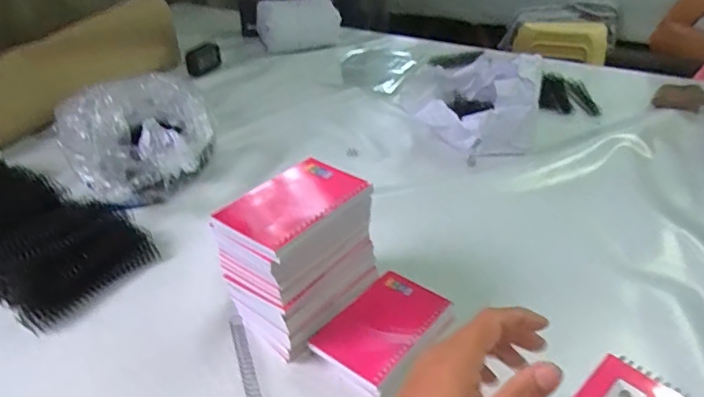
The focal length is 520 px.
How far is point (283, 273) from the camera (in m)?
0.470
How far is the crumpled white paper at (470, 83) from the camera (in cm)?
88.5
